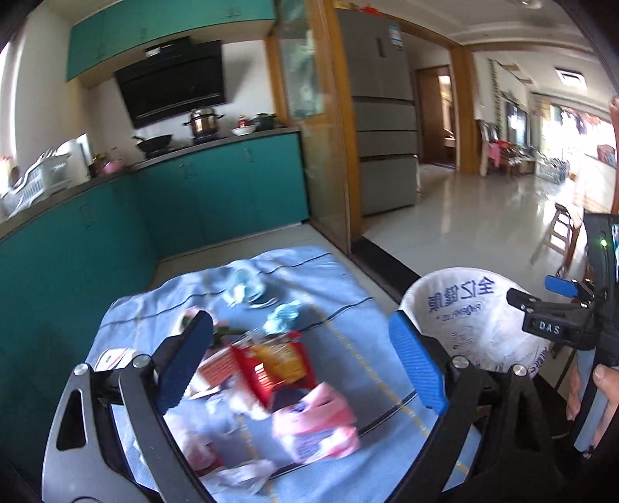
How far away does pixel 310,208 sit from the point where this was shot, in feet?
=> 6 feet
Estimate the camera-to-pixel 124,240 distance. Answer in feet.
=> 4 feet
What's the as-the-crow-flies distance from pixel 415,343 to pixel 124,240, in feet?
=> 5 feet
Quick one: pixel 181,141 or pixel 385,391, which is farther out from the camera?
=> pixel 181,141
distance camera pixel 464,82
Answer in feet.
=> 8 feet
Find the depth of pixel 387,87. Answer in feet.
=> 5 feet
